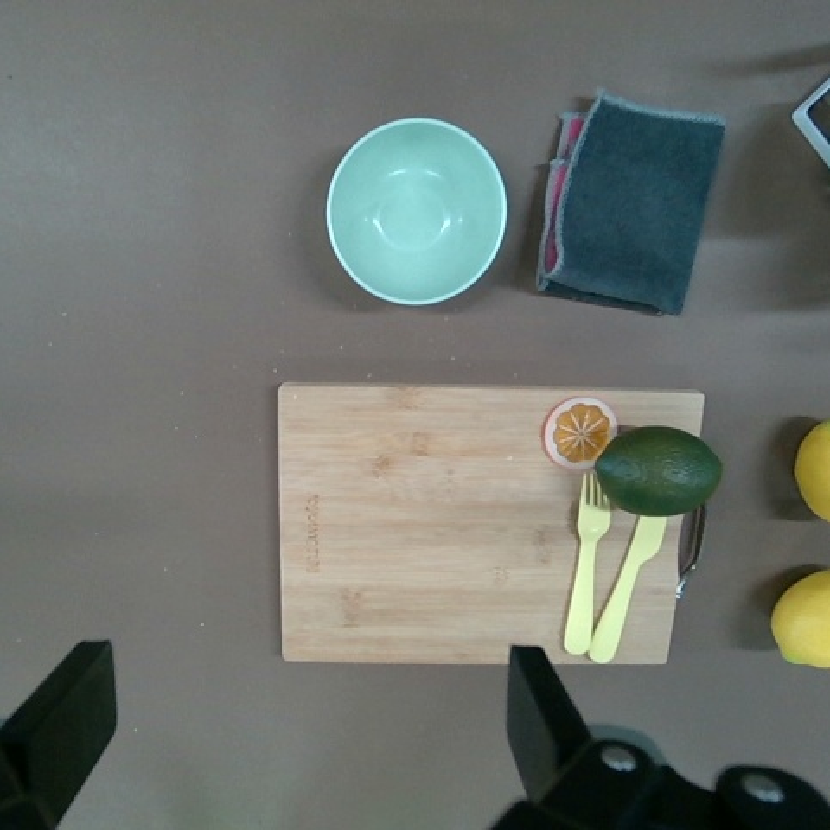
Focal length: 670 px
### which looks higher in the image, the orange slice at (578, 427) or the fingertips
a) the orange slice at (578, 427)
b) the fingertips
a)

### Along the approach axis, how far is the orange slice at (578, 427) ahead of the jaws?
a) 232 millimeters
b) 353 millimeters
b)

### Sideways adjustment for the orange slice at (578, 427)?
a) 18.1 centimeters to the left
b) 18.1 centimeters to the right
b)

